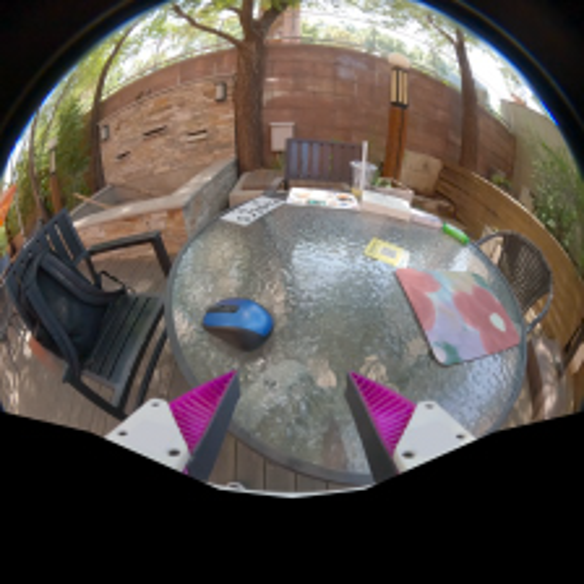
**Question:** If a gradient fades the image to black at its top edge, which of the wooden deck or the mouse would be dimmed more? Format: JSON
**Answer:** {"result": "the mouse"}

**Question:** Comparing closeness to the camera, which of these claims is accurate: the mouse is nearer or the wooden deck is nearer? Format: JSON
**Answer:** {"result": "the mouse is nearer"}

